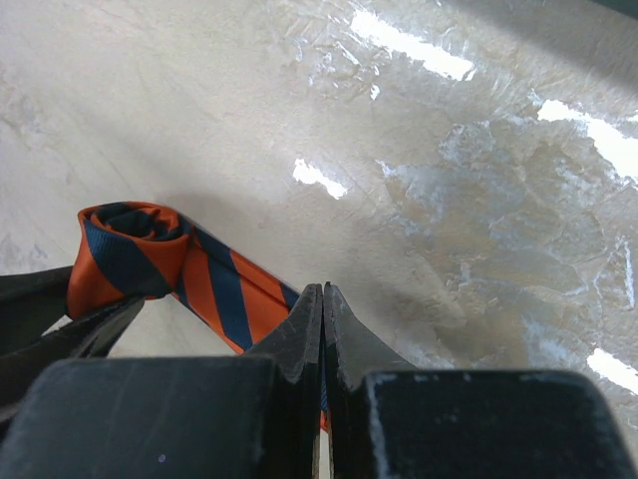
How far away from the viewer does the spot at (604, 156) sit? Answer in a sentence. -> Seen from the camera, the spot at (604, 156) lies at a depth of 0.129 meters.
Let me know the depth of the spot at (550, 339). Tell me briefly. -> The depth at the spot at (550, 339) is 0.147 meters.
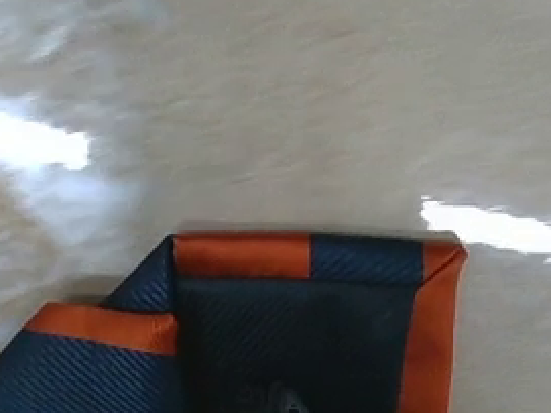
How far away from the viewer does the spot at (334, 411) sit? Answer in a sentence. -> Seen from the camera, the spot at (334, 411) lies at a depth of 0.143 meters.
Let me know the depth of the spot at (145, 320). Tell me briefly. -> The depth at the spot at (145, 320) is 0.133 meters.
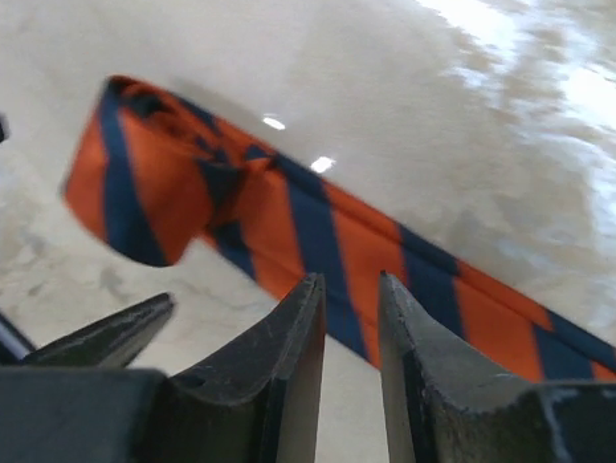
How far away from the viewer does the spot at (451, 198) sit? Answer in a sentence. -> Seen from the camera, the spot at (451, 198) lies at a depth of 0.200 meters.
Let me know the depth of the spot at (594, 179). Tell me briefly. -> The depth at the spot at (594, 179) is 0.177 meters.
